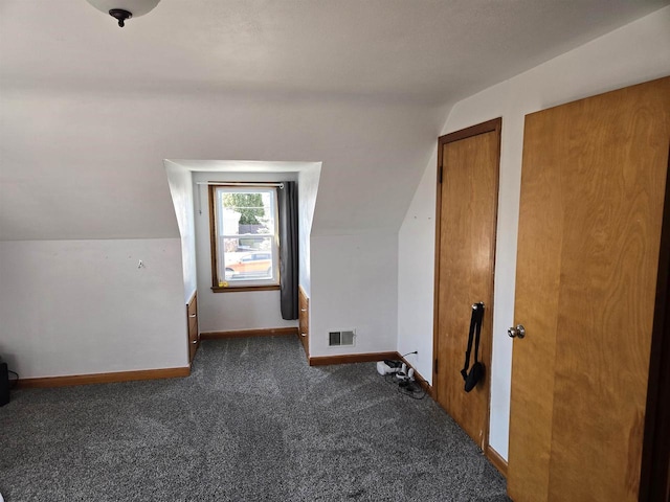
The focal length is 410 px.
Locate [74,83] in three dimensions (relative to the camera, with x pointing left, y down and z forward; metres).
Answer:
(1.37, -0.88, 2.16)

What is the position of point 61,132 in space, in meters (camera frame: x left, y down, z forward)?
(1.73, -0.75, 2.60)

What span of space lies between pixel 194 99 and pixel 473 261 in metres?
1.97

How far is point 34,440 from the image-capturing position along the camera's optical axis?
2676 mm

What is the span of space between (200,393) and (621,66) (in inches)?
131

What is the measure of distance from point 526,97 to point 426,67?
1.81 feet

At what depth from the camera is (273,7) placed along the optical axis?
52.9 inches

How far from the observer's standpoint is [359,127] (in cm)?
285

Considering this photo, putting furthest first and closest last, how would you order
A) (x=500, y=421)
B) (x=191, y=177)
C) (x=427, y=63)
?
(x=191, y=177) → (x=500, y=421) → (x=427, y=63)

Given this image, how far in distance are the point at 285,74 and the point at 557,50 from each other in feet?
4.09

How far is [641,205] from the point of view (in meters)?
1.40

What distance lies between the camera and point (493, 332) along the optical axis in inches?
95.3

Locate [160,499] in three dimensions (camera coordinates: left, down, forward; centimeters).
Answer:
(90, 128, 213)

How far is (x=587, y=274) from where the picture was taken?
1605mm

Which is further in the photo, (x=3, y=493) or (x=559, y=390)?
(x=3, y=493)

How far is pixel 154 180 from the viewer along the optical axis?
303 cm

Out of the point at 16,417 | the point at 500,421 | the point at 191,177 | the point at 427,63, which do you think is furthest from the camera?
the point at 191,177

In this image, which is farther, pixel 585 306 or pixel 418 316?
pixel 418 316

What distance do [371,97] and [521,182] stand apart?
42.3 inches

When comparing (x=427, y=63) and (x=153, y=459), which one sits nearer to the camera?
(x=427, y=63)

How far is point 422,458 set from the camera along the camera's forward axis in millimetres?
2453

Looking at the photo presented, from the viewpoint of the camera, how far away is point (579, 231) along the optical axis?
5.35 feet

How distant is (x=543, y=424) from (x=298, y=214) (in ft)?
10.4
